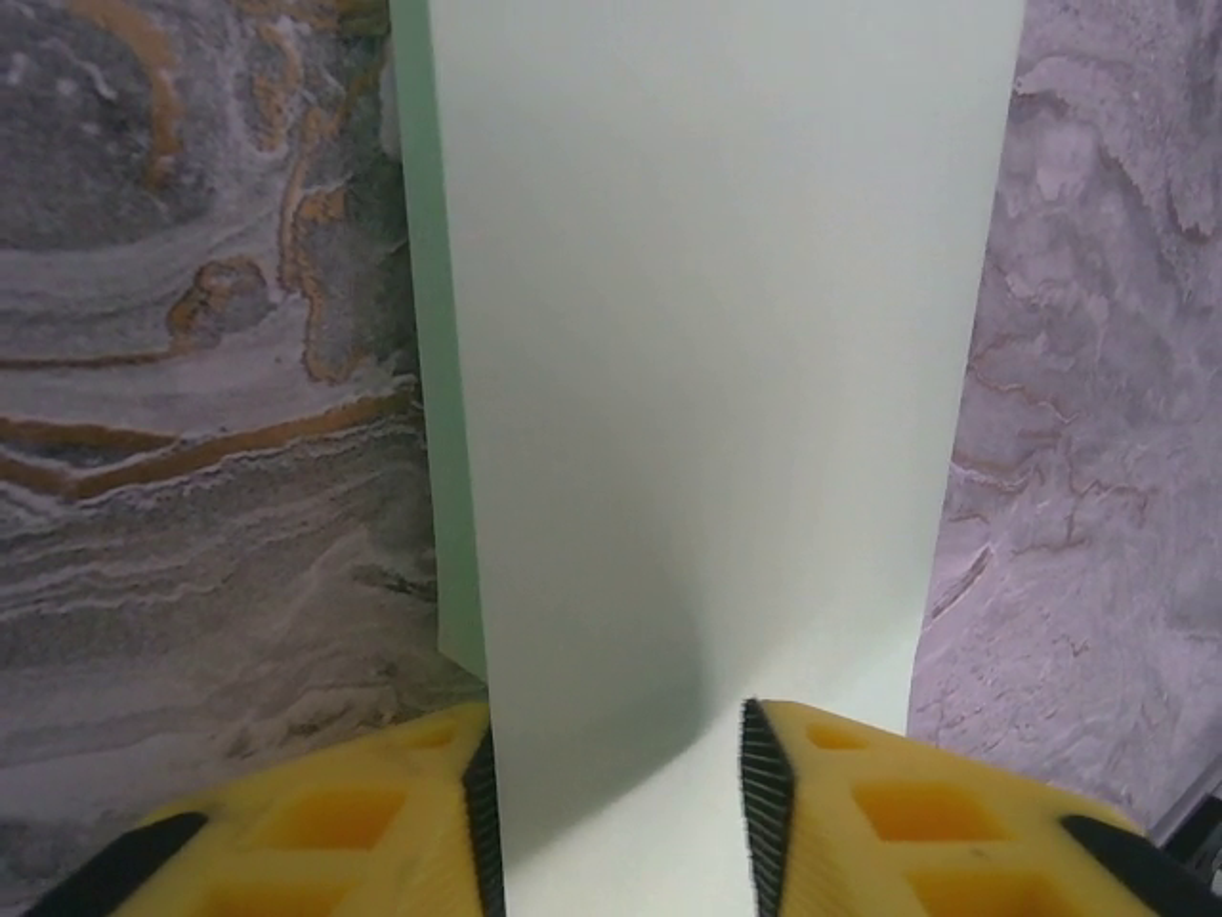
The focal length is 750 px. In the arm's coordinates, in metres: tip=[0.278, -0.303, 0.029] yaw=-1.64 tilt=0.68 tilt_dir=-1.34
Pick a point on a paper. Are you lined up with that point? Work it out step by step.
Paper: pixel (718, 205)
Spot straight below the gripper: (604, 720)
Error right in the picture ≈ 0.020 m
Error up in the picture ≈ 0.065 m
Picture right, in the arm's axes = (cos(yaw), sin(yaw)) = (cos(-1.64), sin(-1.64)) = (-0.069, -0.998)
Picture up, in the arm's axes = (-sin(yaw), cos(yaw)) = (0.998, -0.069)
Move = error right × picture right + error up × picture up = 0.020 × (-0.069, -0.998) + 0.065 × (0.998, -0.069) = (0.063, -0.024) m
Goal = tip + move = (0.278, -0.303) + (0.063, -0.024) = (0.341, -0.327) m
Distance to move = √(0.063² + (-0.024)²) = 0.067 m
Lined up (within 0.02 m)? 0.067 ≥ 0.02, so no
